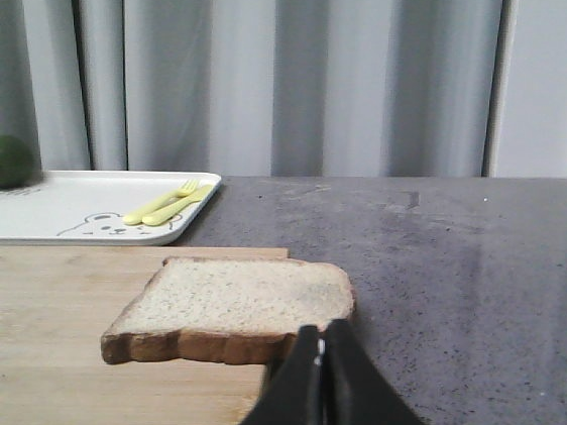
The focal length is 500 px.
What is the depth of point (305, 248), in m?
0.478
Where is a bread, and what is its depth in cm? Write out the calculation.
Position in the image: (229, 311)
Edges: (123, 310), (352, 312)
Size in pixels = sqrt((352 - 123)**2 + (312 - 310)**2) = 229 px
Actual size ~ 13.6 cm
Depth = focal length * actual size / size in pixels = 500 * 13.6 / 229 = 29.7 cm
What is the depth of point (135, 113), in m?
0.741
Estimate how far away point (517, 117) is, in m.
0.725
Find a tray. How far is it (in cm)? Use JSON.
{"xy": [75, 207], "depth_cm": 58.6}
